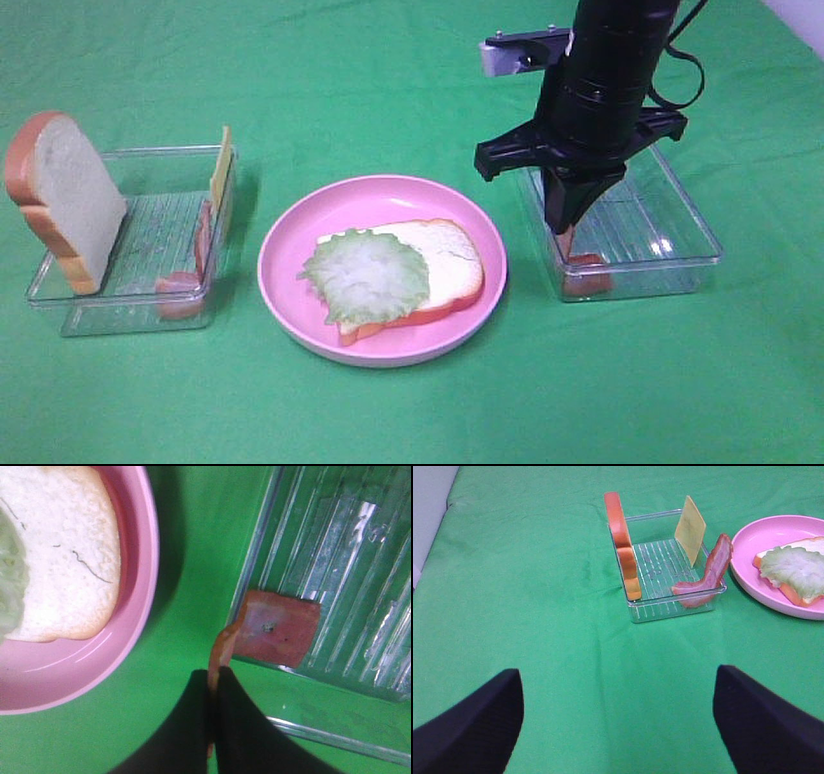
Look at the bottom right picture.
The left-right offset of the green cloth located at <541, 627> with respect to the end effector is 10.4 centimeters to the left.
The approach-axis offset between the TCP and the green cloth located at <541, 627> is 31.5 centimeters.
